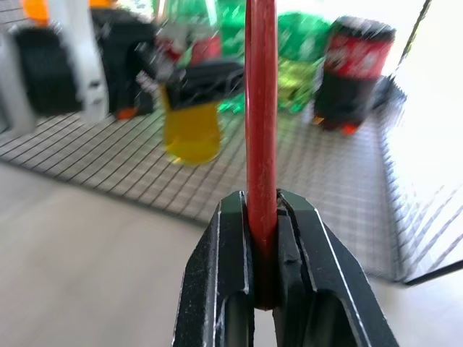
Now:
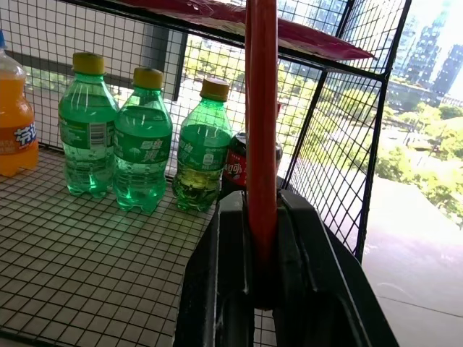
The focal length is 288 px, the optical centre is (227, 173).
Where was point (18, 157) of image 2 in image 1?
hidden
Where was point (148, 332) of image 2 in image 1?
hidden
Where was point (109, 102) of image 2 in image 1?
out of view
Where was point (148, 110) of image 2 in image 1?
out of view
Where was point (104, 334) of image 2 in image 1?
hidden
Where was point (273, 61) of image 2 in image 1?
on the gripper
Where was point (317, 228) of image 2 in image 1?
on the gripper
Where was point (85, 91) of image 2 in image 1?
out of view
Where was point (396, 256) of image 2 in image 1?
out of view
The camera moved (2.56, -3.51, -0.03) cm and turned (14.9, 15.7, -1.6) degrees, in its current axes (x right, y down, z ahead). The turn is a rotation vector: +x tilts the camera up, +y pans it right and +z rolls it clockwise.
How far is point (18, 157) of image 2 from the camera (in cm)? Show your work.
Same point in image 1: hidden, so can't triangulate
Depth by eye ≈ 34.4 cm
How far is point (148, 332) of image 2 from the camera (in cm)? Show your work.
Same point in image 1: hidden, so can't triangulate
Depth by eye ≈ 21.4 cm
